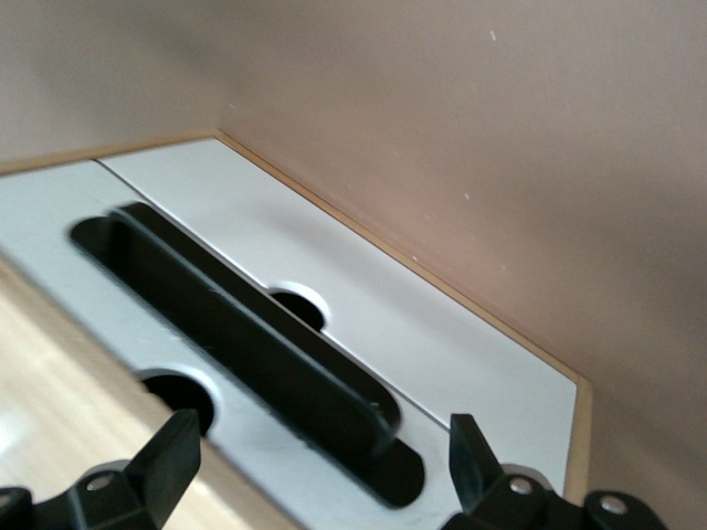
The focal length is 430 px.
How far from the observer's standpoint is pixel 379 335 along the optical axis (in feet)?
0.783

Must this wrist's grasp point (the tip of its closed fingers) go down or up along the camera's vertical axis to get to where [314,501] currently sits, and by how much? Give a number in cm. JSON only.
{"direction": "down", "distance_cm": 3.0}

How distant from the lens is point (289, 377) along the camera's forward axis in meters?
0.181

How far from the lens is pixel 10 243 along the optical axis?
20.1cm

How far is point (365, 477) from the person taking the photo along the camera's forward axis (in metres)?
0.173

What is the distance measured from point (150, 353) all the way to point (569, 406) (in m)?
0.226

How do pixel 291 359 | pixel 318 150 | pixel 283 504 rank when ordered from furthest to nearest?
pixel 318 150 → pixel 291 359 → pixel 283 504

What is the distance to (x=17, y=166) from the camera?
24.0cm

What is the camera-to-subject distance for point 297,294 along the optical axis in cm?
24.1

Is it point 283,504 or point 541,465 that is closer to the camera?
point 283,504

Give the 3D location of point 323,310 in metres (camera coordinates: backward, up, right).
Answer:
(-0.238, -0.024, -0.018)

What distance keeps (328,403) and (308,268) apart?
0.339ft

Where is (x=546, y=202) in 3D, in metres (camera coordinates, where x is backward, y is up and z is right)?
(-0.251, 0.038, 0.112)

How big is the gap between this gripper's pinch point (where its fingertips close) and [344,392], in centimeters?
1.3

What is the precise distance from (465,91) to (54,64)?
0.414 meters

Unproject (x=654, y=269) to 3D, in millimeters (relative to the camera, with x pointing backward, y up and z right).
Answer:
(-237, -2, 167)

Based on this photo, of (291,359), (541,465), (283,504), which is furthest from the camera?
(541,465)

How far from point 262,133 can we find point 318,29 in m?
0.088

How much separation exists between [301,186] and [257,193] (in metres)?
0.040

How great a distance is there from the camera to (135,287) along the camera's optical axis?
0.691ft

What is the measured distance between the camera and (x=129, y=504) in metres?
0.097

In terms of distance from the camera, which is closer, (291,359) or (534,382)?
(291,359)

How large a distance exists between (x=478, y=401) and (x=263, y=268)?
139 millimetres

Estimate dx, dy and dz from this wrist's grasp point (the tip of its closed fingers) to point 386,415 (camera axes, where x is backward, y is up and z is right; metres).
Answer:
(-0.003, 0.001, 0.022)

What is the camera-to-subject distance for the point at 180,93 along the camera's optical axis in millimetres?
354

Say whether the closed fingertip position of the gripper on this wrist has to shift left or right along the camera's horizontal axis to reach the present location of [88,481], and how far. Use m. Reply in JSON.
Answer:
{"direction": "left", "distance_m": 0.054}

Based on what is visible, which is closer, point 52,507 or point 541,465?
point 52,507
